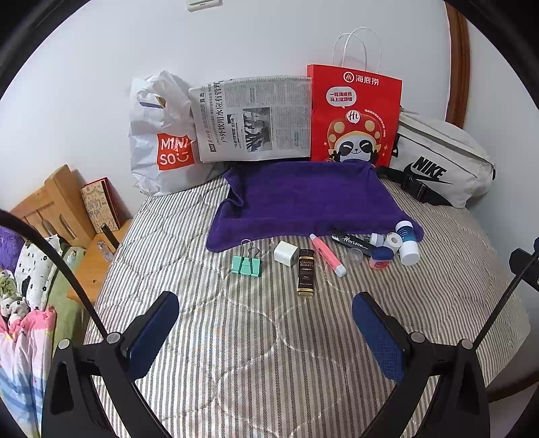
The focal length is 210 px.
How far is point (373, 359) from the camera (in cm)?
19.3
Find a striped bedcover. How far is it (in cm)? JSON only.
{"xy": [253, 359], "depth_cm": 21.2}
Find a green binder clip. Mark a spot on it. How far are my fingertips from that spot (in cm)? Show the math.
Where the fingertips would meet: pixel (265, 288), depth ≈ 13.1 cm
Green binder clip: pixel (244, 265), depth ≈ 30.2 cm
Ahead = object depth - fingertip depth = 30.2 - 13.1 = 17.1 cm
Right of the fingertips ≈ -3.1 cm
Down from the fingertips ≈ 1.1 cm
Total distance = √(ahead² + right² + down²) = √(17.1² + (-3.1)² + 1.1²) = 17.4 cm
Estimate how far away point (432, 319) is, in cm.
21.0
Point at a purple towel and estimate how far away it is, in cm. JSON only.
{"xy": [281, 198], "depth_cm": 42.1}
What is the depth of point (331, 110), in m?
0.393
